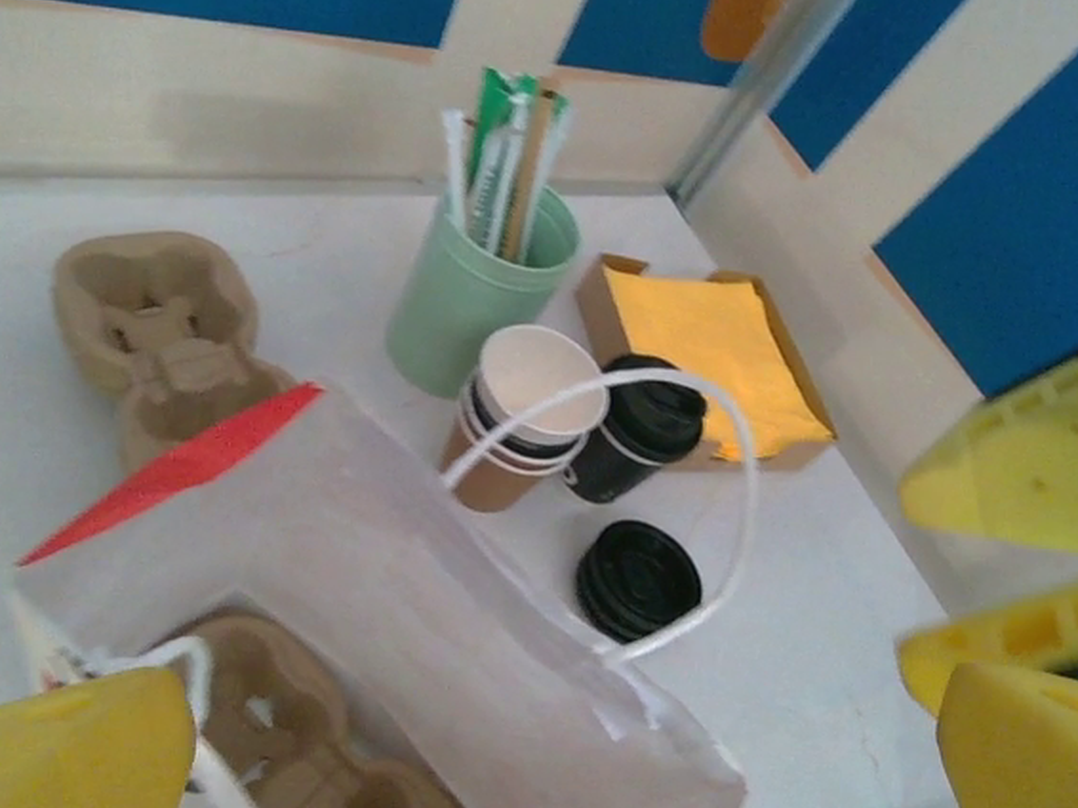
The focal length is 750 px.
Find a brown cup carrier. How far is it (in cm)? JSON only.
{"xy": [155, 307], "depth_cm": 50.0}
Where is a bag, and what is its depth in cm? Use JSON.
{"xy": [294, 513], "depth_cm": 33.5}
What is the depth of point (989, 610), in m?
0.144
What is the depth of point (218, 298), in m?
0.489
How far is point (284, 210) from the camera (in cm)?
65.0
